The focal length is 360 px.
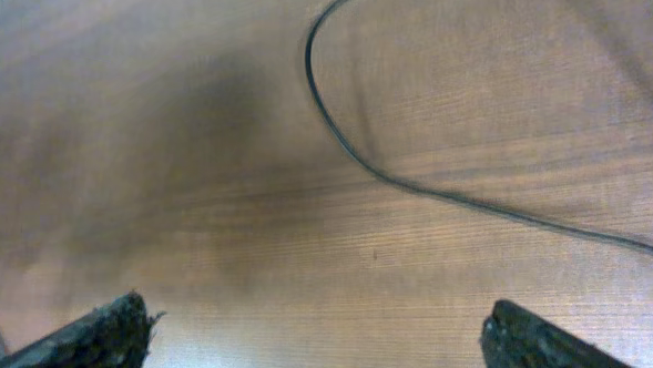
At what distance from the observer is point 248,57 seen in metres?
0.32

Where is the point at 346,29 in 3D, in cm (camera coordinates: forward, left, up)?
(28.5, -1.6, 12.3)

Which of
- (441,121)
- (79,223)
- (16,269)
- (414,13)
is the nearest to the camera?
(441,121)

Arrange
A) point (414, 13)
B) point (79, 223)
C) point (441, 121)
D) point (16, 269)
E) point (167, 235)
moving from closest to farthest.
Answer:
point (441, 121)
point (414, 13)
point (167, 235)
point (79, 223)
point (16, 269)

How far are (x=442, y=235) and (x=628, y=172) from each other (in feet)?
0.34

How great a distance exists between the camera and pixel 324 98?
281mm

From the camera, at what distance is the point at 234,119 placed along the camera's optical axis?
1.022 feet

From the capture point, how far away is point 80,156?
15.21 inches

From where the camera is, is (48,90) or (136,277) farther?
(48,90)

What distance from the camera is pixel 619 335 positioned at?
188 millimetres

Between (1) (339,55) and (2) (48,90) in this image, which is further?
(2) (48,90)

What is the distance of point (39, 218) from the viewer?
39.4 centimetres

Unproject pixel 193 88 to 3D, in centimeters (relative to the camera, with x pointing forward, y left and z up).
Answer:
(33.8, 12.6, 9.1)

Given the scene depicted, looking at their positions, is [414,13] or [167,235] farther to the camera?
[167,235]

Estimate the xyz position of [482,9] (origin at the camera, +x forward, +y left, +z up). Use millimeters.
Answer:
(246, -107, 120)

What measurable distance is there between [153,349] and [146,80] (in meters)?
0.26

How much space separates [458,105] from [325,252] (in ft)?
0.45

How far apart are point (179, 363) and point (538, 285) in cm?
27.0

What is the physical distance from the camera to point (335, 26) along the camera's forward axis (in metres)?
0.29

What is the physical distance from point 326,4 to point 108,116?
10.25 inches

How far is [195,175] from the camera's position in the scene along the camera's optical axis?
31.7 centimetres

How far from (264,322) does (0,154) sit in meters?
0.44

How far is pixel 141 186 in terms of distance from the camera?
341 mm
